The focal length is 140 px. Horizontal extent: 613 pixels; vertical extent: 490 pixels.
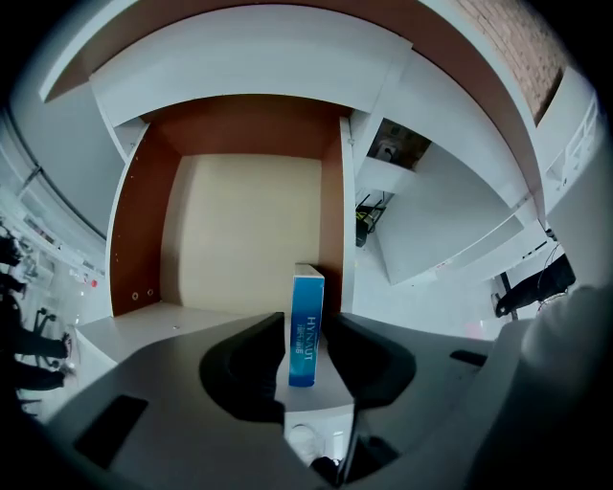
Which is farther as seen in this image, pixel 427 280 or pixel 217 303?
pixel 427 280

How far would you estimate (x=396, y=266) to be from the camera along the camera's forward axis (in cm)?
79.2

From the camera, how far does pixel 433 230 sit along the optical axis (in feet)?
1.77

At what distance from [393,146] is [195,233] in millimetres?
906

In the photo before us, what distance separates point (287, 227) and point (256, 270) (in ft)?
0.28

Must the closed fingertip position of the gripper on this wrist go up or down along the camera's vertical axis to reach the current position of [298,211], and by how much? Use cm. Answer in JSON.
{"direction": "up", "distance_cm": 10.5}

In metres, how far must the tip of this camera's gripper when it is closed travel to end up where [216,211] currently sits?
0.22

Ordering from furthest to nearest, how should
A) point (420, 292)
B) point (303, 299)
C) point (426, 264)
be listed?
point (420, 292), point (426, 264), point (303, 299)

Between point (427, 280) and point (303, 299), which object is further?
point (427, 280)

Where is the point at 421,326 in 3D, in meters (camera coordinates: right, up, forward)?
(0.767, -0.555, 0.738)

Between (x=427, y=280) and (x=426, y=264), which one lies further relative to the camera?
(x=427, y=280)

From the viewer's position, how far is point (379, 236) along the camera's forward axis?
0.97m

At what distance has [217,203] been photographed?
0.22m

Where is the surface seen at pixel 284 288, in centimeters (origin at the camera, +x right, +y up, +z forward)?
(-3.4, -6.9, 21.7)

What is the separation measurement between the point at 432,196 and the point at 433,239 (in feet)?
0.67

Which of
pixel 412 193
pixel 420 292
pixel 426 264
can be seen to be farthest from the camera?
pixel 420 292

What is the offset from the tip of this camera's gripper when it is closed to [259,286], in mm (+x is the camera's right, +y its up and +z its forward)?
(-83, -14, 108)

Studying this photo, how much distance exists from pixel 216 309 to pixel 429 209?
0.86 metres

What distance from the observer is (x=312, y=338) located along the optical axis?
0.10 meters

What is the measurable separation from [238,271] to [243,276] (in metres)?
0.01

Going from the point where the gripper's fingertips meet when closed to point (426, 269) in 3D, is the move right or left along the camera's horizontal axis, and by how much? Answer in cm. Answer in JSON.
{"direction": "right", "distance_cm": 56.0}

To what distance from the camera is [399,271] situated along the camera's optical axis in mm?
756

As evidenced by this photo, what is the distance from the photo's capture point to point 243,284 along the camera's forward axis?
0.22 m

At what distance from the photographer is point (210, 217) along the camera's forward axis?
22.0 cm

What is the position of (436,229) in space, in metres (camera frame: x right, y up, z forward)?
(0.582, 0.066, 0.524)

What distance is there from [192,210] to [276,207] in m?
0.16

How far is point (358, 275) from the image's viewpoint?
84.1cm
